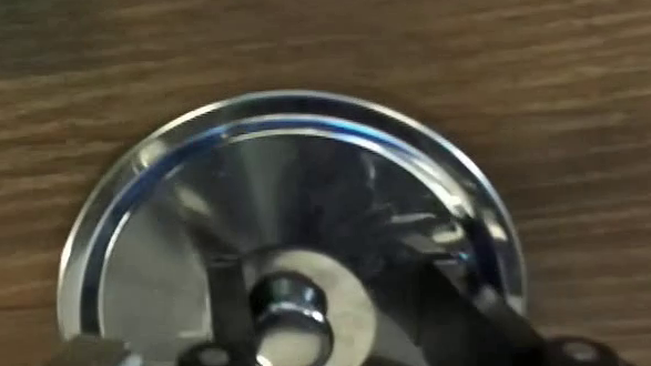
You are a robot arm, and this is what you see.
The surface at (31, 332) — depth?
17.7 centimeters
How far away from the viewer does the round shiny lid located at (276, 173) sit?
16.8 centimeters
Need depth of the surface at (583, 210) from the camera.
17.5 centimeters
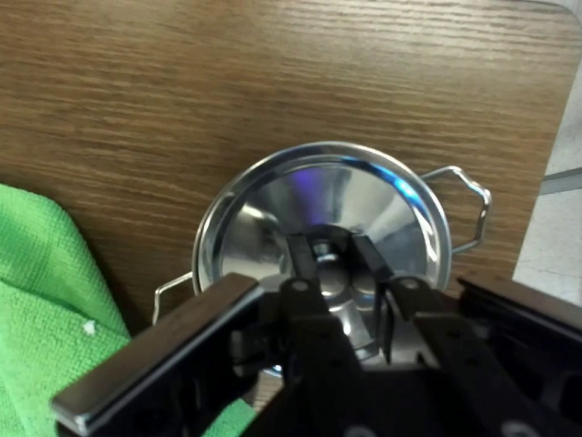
The shiny round metal lid located at (381, 204) — depth?
18.8 centimeters
How far away from the viewer does the surface at (105, 288) sit?
19.6 centimeters
Need depth of the surface at (10, 44) from the camera.
18.3 centimeters
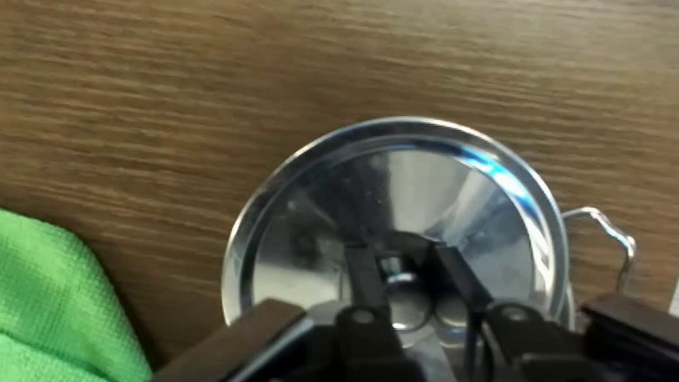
The surface at (447, 107) — depth?
21.3 centimeters
How far away from the viewer does the lid located at (315, 240) sit?
19.2 centimeters
Need depth of the surface at (111, 165) from the camera.
21.5 centimeters
